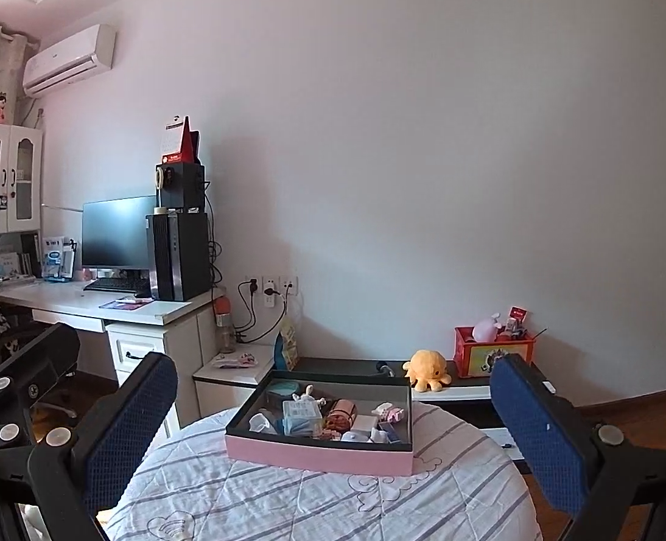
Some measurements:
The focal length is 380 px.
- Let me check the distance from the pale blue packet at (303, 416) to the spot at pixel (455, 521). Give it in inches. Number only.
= 10.9
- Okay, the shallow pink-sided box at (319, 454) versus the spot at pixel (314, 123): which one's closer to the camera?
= shallow pink-sided box at (319, 454)
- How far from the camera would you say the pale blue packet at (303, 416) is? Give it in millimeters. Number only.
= 546
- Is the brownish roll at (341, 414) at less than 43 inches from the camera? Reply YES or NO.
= YES
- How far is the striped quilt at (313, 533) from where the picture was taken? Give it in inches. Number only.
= 14.6
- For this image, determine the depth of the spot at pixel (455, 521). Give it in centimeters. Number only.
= 37.0
